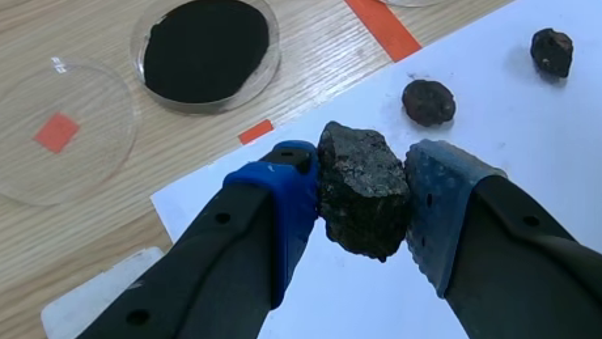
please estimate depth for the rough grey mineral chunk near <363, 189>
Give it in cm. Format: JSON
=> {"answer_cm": 13.7}
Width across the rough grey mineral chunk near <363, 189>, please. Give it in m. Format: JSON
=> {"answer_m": 0.025}
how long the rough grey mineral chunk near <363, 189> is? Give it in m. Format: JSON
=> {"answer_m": 0.037}
